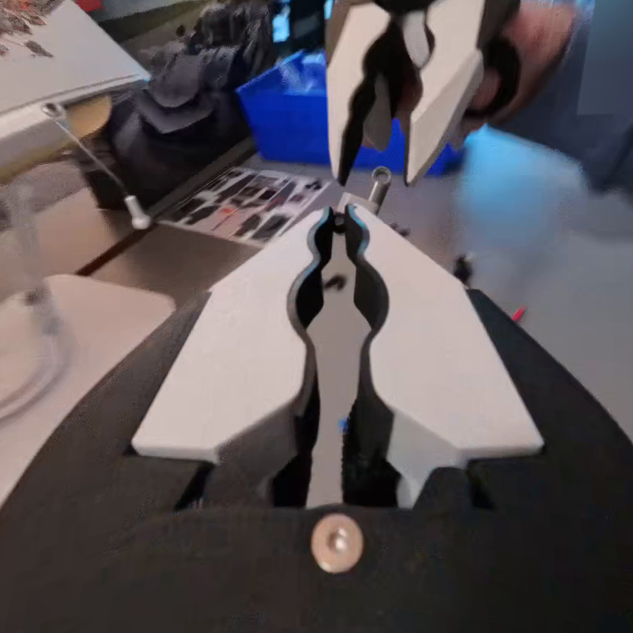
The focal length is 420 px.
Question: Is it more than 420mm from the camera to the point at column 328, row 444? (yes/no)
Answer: No

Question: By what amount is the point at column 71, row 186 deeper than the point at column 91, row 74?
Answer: 1890mm

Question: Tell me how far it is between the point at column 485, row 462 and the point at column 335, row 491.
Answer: 209mm

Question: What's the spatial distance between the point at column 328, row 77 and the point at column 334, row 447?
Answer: 216mm

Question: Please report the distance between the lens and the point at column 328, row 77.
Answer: 190mm

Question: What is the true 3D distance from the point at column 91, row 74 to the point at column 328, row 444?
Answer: 324mm

